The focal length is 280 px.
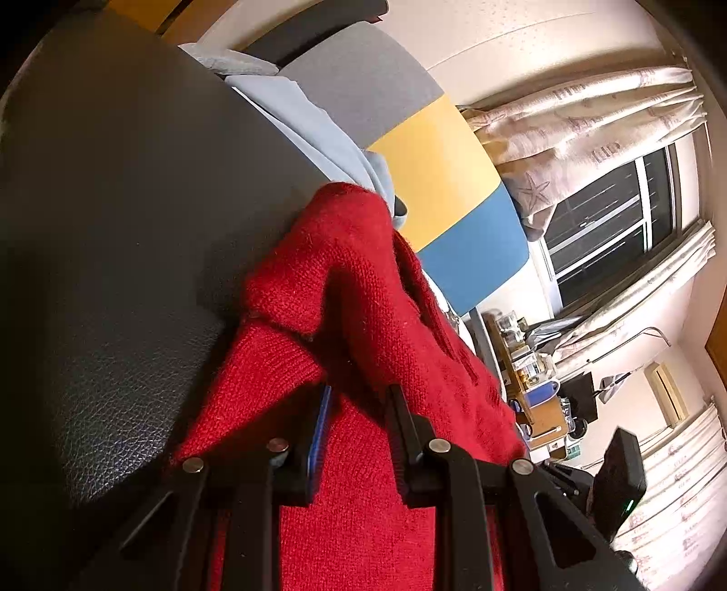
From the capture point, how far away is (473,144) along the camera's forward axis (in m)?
0.763

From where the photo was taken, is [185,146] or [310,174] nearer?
[185,146]

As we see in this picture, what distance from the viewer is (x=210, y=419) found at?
79 mm

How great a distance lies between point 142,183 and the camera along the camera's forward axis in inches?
3.87

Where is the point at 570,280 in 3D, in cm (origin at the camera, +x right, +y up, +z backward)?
(153.3, 25.0, -156.4)

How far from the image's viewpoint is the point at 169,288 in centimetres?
9.6

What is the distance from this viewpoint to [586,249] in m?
1.260

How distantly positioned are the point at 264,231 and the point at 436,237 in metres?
0.828

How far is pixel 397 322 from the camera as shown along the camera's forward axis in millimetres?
128

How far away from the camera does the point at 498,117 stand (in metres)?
0.769

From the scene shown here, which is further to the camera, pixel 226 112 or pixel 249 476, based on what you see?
pixel 226 112

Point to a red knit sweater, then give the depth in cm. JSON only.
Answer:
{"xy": [363, 291], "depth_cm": 12.4}

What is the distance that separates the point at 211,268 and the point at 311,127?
1.784 feet

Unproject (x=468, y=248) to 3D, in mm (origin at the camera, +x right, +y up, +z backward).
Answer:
(403, 242, -940)

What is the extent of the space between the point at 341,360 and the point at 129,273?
0.347 feet

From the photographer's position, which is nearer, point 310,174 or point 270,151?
point 270,151

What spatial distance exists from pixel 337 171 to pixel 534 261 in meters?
1.284

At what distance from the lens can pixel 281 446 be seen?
7.4cm

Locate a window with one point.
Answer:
(613, 218)
